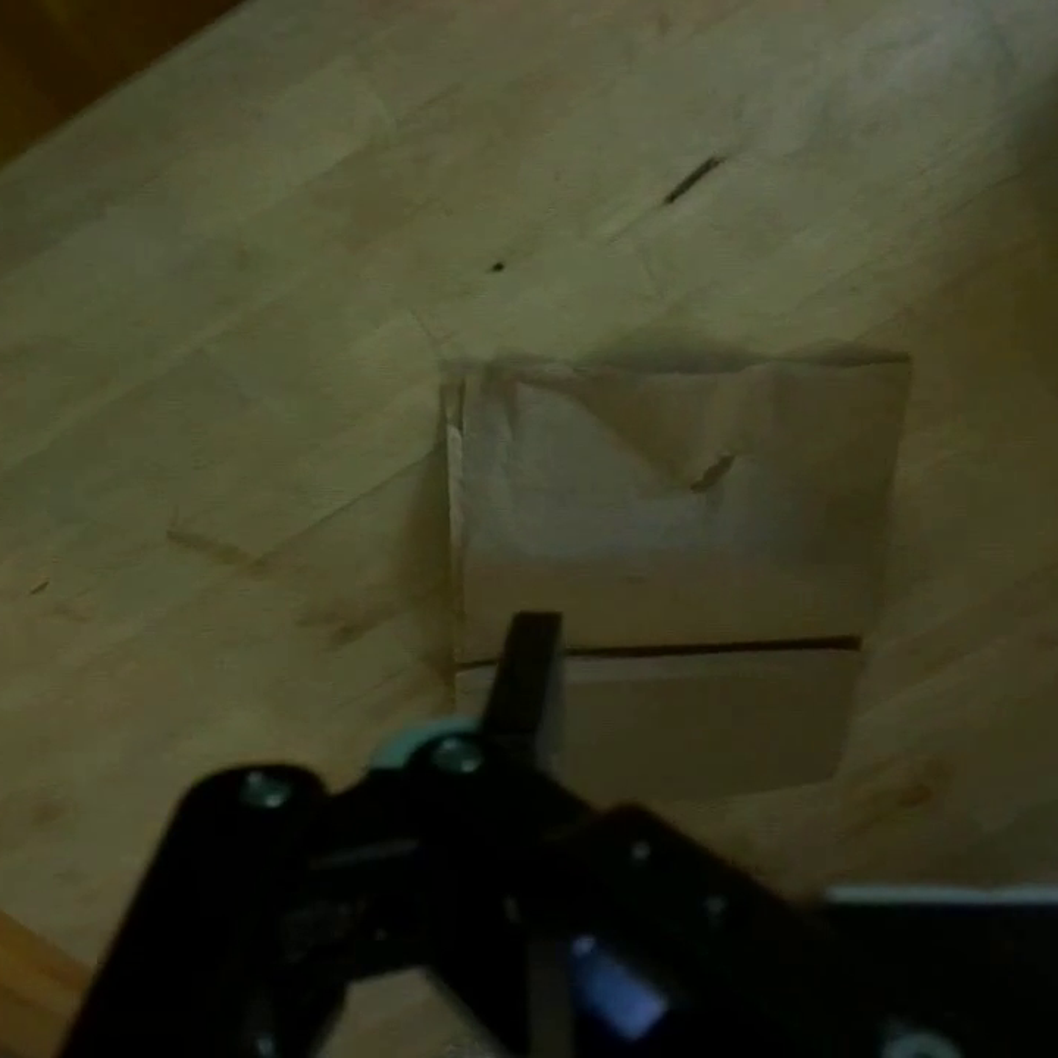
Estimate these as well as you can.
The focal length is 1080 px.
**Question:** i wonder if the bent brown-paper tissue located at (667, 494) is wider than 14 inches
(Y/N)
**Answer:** N

